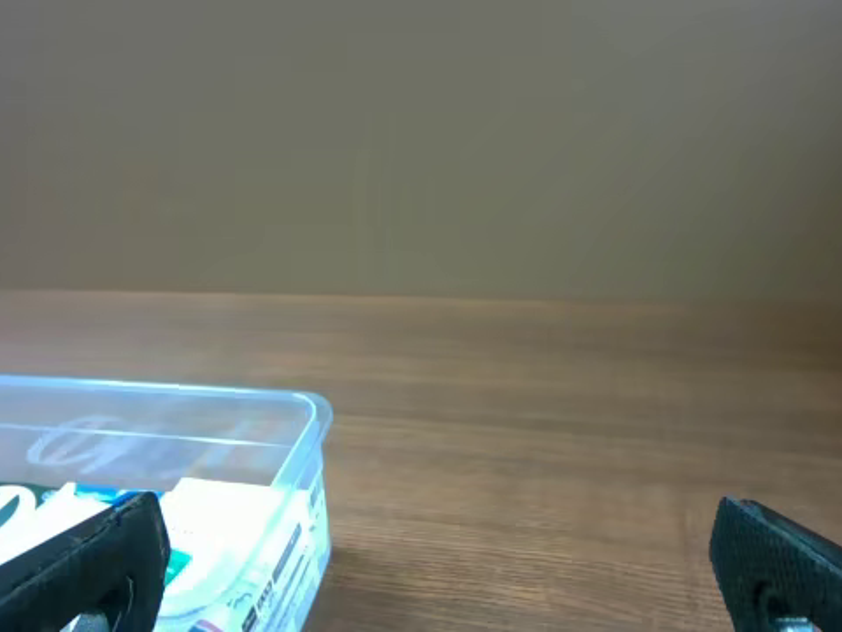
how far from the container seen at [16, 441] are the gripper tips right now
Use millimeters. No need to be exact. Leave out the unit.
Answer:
345
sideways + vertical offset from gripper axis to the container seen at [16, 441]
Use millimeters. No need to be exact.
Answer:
left by 255 and down by 131
